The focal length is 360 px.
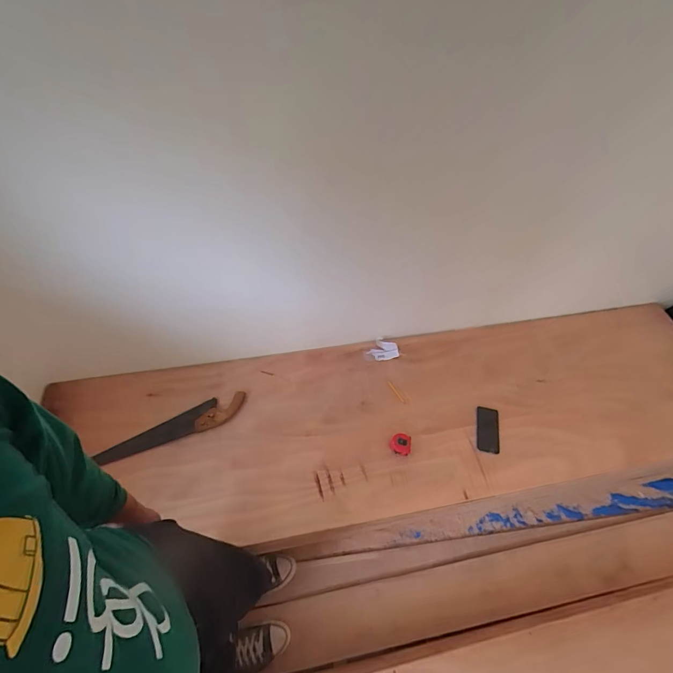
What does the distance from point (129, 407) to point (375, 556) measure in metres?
0.957

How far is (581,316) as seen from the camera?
1.426m

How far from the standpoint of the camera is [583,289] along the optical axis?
61.36 inches

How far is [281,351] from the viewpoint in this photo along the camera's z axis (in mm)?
1304

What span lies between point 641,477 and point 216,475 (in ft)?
5.016

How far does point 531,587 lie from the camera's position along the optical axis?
1173mm

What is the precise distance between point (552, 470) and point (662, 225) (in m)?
1.051

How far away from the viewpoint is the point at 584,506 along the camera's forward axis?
4.369ft

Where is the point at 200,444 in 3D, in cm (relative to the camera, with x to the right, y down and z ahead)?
(-42.2, 33.6, 113.5)

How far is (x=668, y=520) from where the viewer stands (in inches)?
50.83

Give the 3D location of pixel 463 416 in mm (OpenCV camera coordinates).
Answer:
(423, 267, 1215)

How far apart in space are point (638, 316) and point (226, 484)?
63.75 inches

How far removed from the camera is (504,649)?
946mm

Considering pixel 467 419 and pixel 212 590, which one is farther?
pixel 467 419

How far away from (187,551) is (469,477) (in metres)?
0.840

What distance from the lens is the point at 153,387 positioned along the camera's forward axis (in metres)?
1.227

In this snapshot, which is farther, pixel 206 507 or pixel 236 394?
pixel 236 394

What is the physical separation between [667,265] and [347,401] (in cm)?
140.0

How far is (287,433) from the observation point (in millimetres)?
1173

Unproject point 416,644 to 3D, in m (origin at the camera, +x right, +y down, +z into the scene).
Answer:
(0.244, 0.935, 1.108)

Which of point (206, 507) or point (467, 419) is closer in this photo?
point (206, 507)
